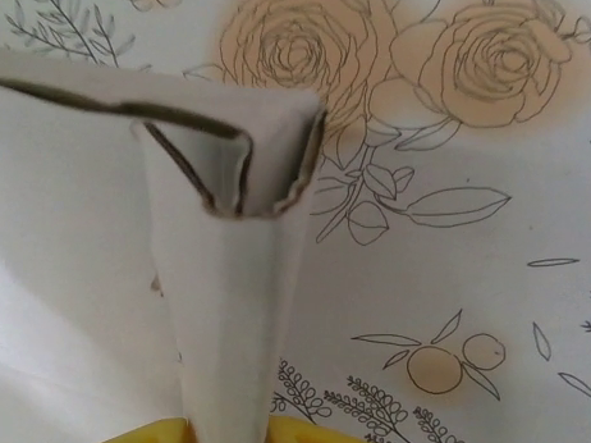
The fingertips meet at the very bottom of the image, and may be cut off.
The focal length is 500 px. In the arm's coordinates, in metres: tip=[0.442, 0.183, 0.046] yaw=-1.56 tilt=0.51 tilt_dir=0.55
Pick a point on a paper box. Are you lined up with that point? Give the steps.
Paper box: pixel (224, 316)
Spot straight below the gripper: (227, 442)
Error right in the image ≈ -0.004 m
Error up in the image ≈ 0.022 m
Image right, in the arm's axes = (cos(yaw), sin(yaw)) = (cos(-1.56), sin(-1.56)) = (0.011, -1.000)
Image up, in the arm's axes = (-sin(yaw), cos(yaw)) = (1.000, 0.011)
Move = error right * image right + error up * image up = -0.004 * (0.011, -1.000) + 0.022 * (1.000, 0.011) = (0.022, 0.004) m
Target = tip + move = (0.442, 0.183) + (0.022, 0.004) = (0.464, 0.187) m
Length of the move = sqrt(0.022^2 + 0.004^2) = 0.022 m
Lined up (within 0.02 m)? 0.022 >= 0.02, so no
